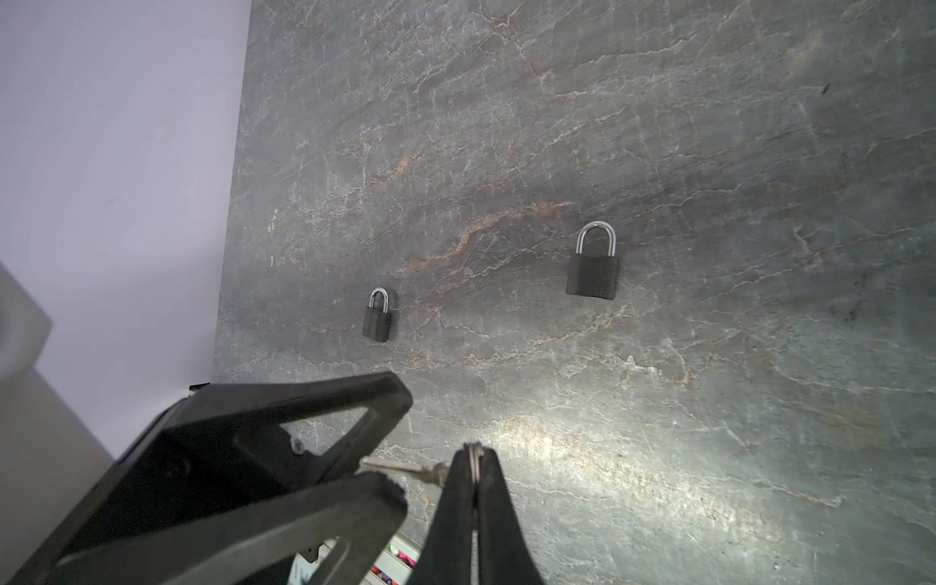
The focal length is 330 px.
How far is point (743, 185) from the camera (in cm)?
19.4
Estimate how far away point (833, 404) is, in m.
0.169
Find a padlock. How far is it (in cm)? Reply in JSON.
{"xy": [593, 271], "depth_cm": 22.2}
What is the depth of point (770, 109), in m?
0.190
